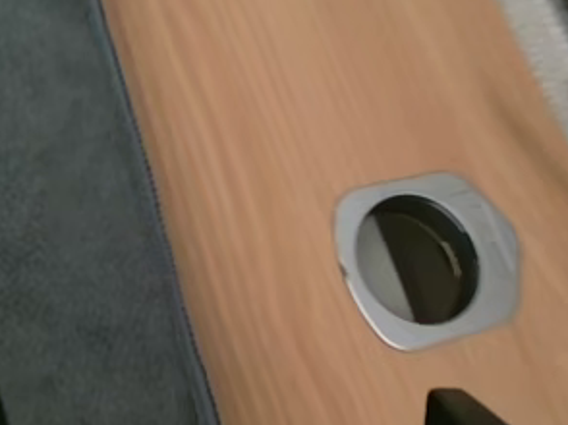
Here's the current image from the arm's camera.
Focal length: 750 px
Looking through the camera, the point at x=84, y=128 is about 11 in away.
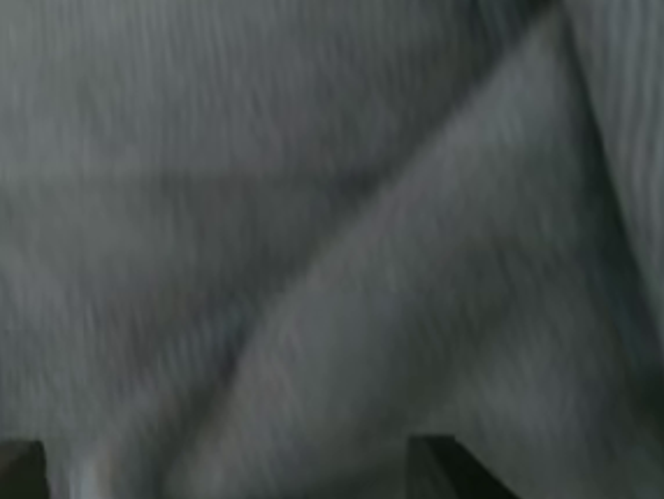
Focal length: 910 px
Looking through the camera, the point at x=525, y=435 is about 6 in away.
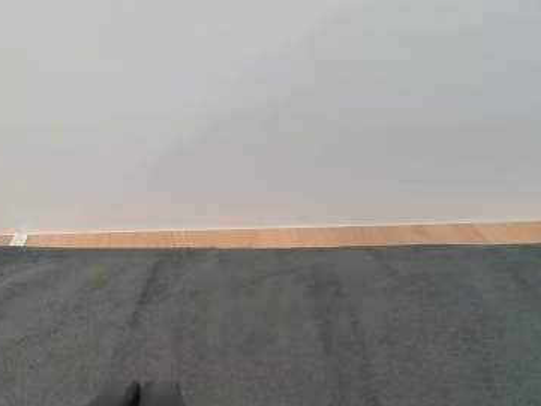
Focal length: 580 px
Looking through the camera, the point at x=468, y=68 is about 18 in away.
